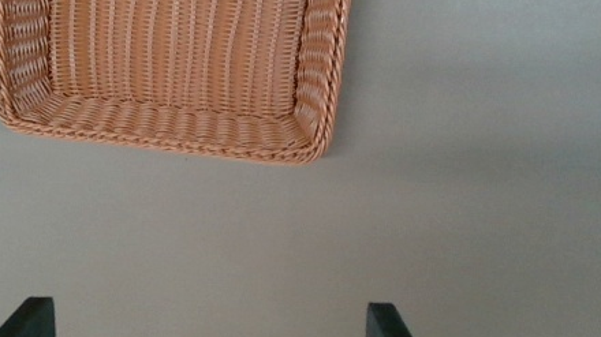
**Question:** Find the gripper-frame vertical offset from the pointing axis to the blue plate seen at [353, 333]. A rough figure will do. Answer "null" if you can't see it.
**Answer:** null

**Question:** Locate the brown basket and estimate the distance from the camera (centimetres). Answer "null" if you can't see it.
**Answer:** [336, 30], 50 cm

